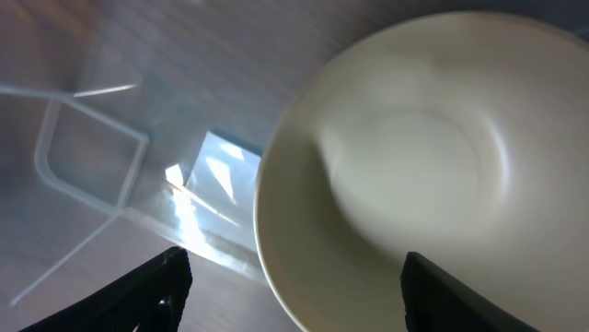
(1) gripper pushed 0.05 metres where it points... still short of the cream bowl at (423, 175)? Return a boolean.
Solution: True
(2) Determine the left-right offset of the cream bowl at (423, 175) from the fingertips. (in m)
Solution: 0.082 metres right.
